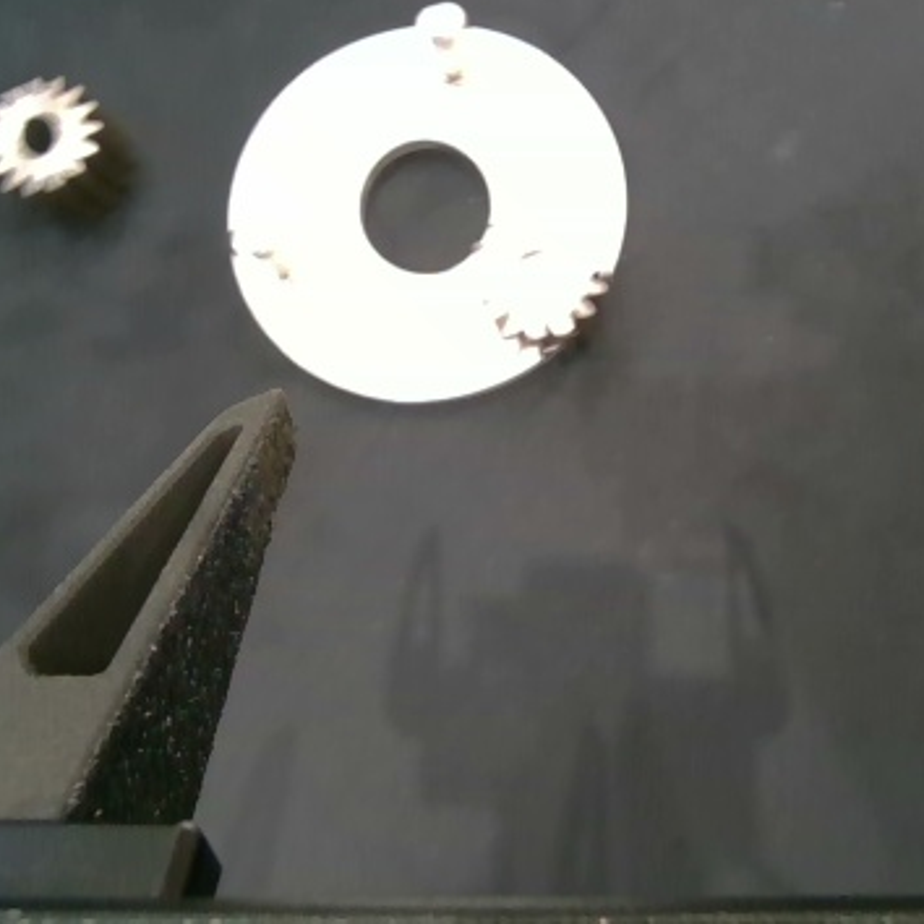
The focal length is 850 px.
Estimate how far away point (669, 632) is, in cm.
28.1
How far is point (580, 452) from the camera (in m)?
0.291
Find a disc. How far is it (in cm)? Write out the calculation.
Position in the image: (426, 207)
Edges: (231, 214), (625, 214)
Apparent span = 625 - 231 = 394 px
True span ~ 14.0 cm
Depth = focal length * true span / apparent span = 850 * 14.0 / 394 = 30.2 cm
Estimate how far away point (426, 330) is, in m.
0.293
